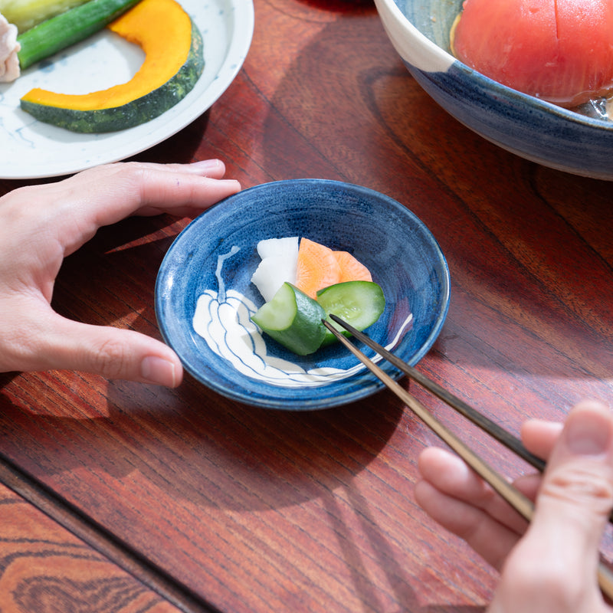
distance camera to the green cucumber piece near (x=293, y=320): 348 millimeters
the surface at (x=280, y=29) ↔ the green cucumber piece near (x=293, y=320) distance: 239 millimeters
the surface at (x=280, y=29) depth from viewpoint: 516 millimeters
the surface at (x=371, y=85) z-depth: 477 millimeters
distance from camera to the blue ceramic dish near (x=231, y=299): 387 millimeters
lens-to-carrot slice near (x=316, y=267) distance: 381 millimeters
